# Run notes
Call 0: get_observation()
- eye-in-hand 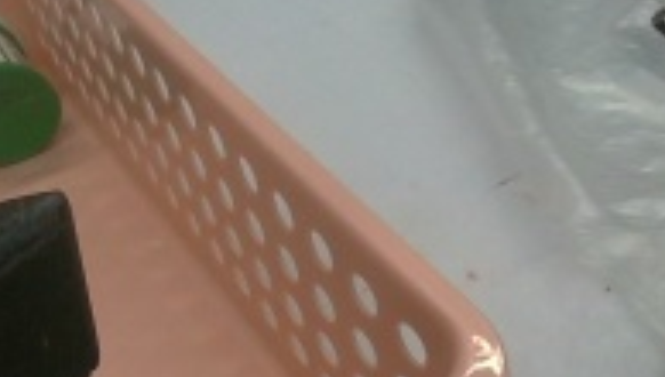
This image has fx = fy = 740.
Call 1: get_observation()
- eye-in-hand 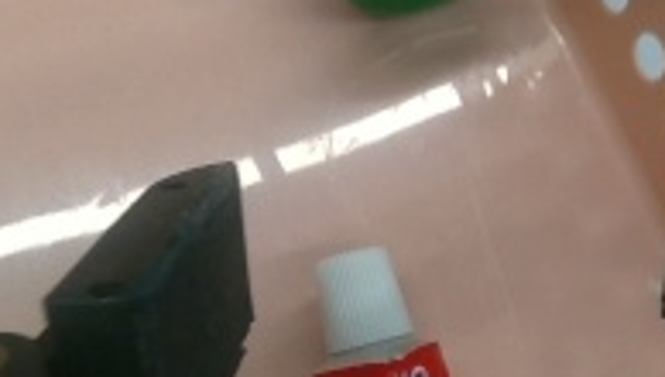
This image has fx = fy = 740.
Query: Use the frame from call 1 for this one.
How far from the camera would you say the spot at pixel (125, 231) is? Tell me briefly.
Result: I'd say 0.091 metres.
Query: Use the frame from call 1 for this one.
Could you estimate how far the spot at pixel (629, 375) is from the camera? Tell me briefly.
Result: Roughly 0.135 metres from the viewpoint.
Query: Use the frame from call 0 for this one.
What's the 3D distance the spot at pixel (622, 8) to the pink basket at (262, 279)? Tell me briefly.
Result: About 0.243 metres.
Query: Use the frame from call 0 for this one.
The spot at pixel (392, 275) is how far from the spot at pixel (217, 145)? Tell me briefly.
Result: Looks like 0.070 metres.
